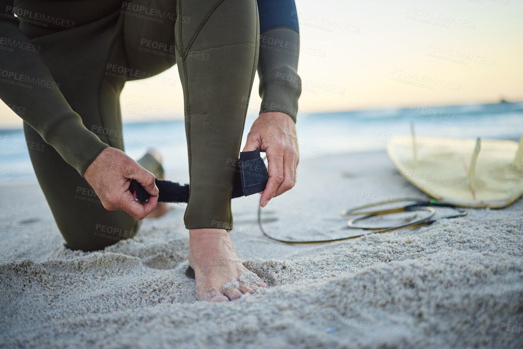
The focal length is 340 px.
the coiled leash cord depth from viewpoint ... 73.4 centimeters.
